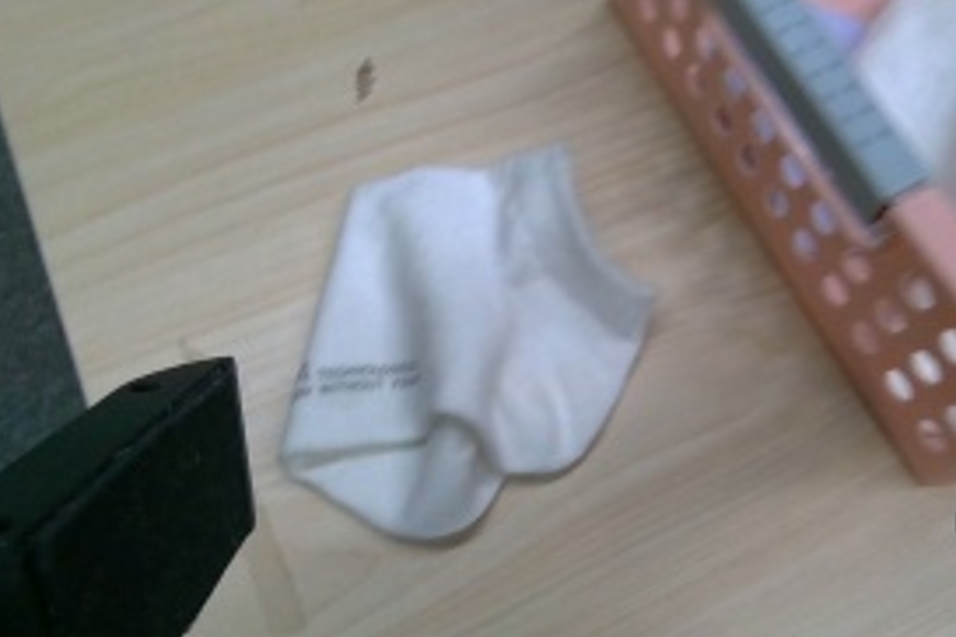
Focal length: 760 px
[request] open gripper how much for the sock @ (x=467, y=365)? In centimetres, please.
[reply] 9.1 centimetres.
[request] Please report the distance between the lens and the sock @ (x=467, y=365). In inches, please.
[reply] 8.6 inches.
